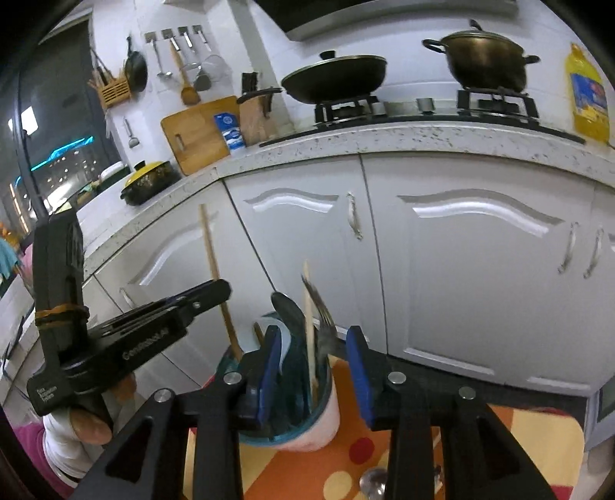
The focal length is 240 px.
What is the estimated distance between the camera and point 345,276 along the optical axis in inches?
24.92

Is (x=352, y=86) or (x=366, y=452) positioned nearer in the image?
(x=366, y=452)

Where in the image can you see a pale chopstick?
(308, 327)

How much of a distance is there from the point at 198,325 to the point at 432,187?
0.721 meters

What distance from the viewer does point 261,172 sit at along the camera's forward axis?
546 millimetres

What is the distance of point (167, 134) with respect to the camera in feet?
2.226

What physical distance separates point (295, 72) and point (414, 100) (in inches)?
19.23

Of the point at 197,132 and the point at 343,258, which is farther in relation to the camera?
the point at 197,132

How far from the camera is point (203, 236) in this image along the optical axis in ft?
2.118

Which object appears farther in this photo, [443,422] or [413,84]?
[413,84]

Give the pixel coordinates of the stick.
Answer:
[211, 250]

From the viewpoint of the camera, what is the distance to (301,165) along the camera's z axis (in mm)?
471

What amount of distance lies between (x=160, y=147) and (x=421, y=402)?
121.6 centimetres

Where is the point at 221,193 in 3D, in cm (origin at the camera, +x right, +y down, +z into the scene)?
(-26.9, -24.4, 66.4)

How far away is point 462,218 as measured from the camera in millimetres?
343

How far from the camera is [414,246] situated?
0.447 metres

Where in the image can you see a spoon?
(288, 312)

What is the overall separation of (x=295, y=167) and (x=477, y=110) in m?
0.497

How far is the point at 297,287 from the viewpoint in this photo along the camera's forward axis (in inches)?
32.23

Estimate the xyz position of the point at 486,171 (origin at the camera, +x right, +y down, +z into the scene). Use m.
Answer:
(0.272, -0.157, 0.266)
